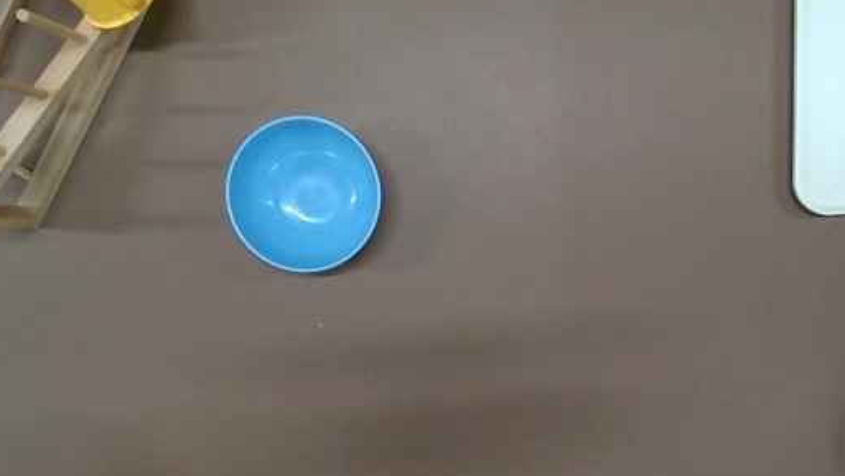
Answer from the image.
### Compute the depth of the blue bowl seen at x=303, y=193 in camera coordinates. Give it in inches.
23.3

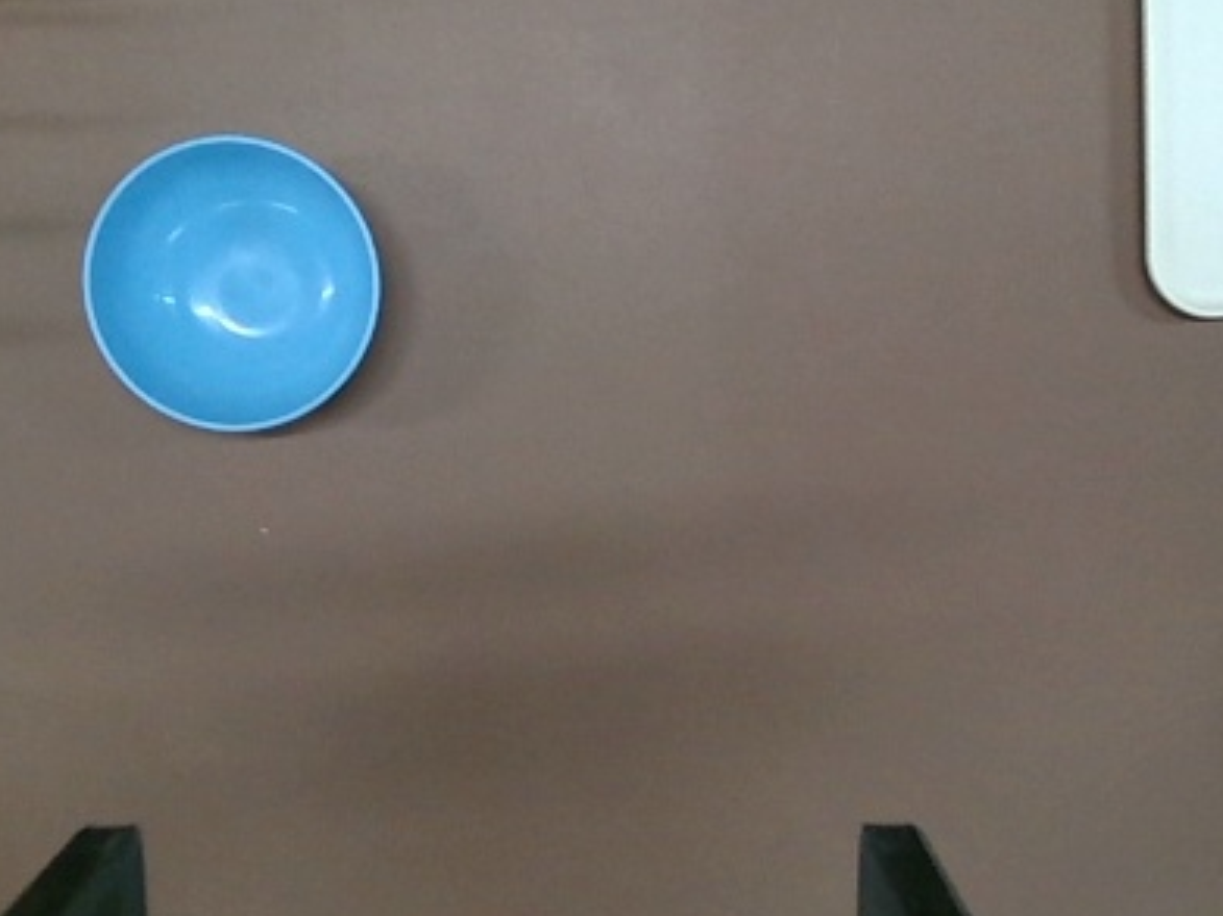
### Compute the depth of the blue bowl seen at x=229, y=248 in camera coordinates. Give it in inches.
23.1

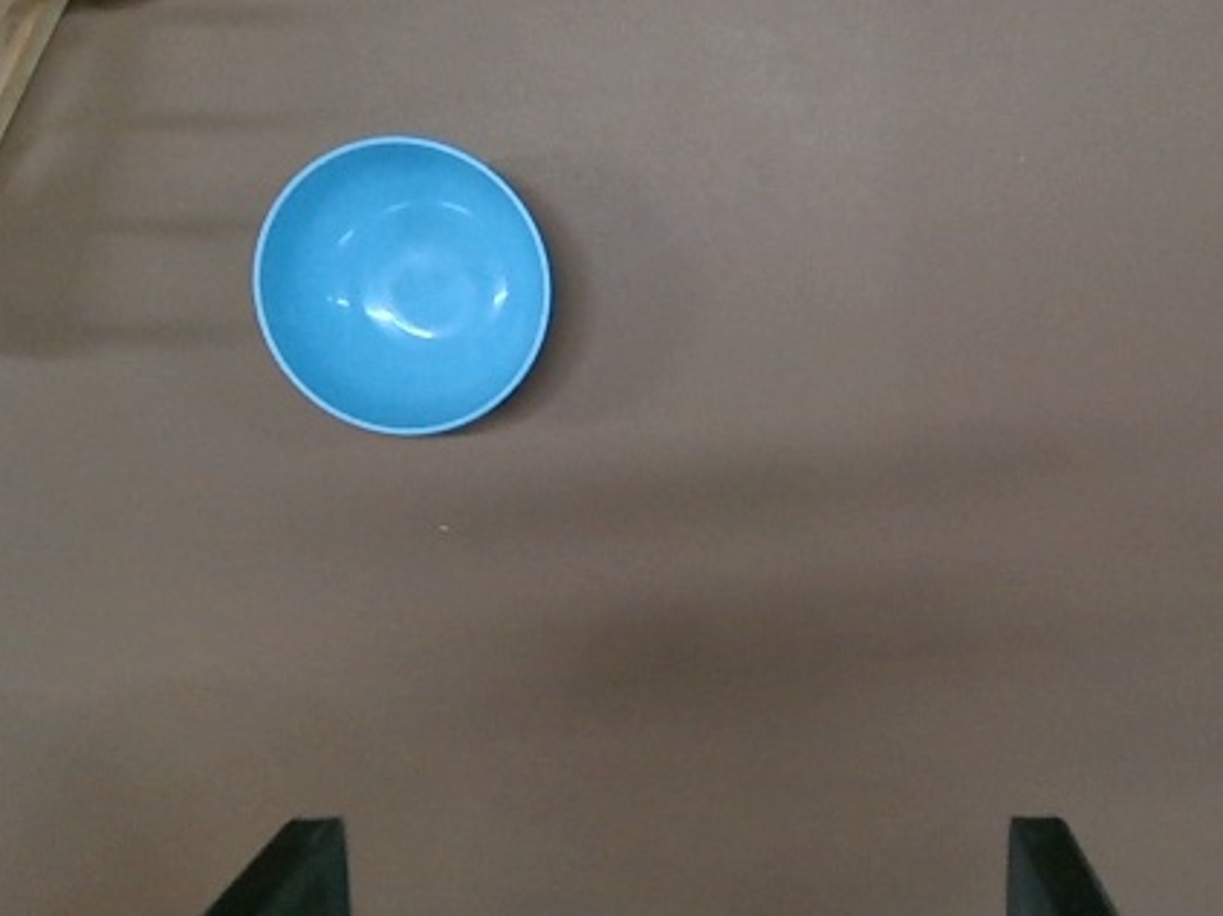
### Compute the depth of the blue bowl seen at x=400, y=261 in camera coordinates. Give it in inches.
21.4

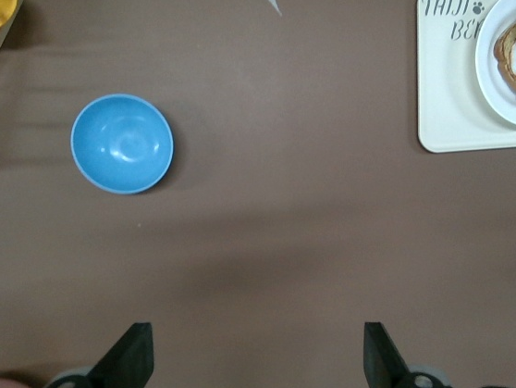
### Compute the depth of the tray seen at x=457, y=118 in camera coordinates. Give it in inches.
23.2

